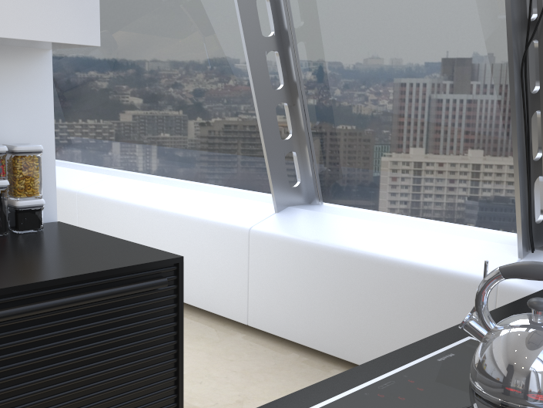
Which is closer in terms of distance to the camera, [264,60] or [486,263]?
[486,263]

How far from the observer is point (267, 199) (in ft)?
14.4

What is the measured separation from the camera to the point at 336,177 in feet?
13.2

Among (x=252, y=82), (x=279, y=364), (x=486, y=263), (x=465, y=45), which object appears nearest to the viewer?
(x=486, y=263)

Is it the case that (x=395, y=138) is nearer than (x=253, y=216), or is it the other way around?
(x=395, y=138)

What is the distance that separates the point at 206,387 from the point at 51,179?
4.04ft

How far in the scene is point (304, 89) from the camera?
12.9ft

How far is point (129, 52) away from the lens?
5047mm

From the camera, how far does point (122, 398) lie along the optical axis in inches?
82.7

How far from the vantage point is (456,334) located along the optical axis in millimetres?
1485

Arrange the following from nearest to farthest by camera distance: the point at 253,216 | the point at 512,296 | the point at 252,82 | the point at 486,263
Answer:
the point at 486,263 → the point at 512,296 → the point at 252,82 → the point at 253,216

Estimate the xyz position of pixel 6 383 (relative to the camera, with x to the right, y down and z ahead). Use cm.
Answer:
(-70, 48, 183)

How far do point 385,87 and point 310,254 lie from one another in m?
0.95

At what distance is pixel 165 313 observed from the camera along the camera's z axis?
2.18 metres

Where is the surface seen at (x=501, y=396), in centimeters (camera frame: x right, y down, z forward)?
(39, 33, 113)

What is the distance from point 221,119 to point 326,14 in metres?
1.22

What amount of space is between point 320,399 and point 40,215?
169 cm

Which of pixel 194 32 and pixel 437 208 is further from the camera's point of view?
pixel 194 32

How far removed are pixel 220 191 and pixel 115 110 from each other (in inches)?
53.4

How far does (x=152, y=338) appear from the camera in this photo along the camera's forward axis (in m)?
2.15

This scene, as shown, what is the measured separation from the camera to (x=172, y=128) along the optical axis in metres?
5.01

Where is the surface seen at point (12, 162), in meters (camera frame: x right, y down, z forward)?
(-0.91, -0.15, 2.46)

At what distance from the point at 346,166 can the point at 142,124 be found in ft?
6.57
